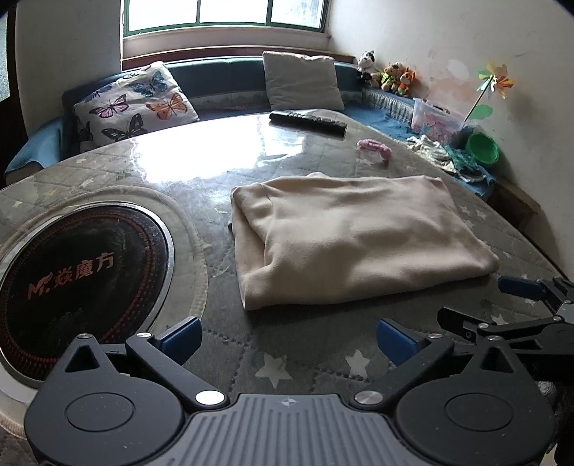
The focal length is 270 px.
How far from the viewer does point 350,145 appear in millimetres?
483

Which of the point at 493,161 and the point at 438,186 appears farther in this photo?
the point at 493,161

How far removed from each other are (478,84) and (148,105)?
207.9 cm

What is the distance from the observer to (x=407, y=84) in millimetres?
1804

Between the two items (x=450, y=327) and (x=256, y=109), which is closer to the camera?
(x=450, y=327)

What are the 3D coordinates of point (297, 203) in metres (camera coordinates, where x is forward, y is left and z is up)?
(0.274, -0.011, 0.030)

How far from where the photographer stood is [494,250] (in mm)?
291

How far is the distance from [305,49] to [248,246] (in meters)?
2.735

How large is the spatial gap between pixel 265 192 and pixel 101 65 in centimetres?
184.4

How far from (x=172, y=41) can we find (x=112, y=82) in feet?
2.969

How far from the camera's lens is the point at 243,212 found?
26.4 cm

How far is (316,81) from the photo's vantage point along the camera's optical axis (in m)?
1.772

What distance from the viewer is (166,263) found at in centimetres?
23.0

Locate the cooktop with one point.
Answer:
(73, 285)

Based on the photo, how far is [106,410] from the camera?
0.136 feet

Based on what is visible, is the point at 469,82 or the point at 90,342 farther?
the point at 469,82

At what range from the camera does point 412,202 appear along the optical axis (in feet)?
0.966

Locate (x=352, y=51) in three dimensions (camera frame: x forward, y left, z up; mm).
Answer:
(2217, -638, 1823)
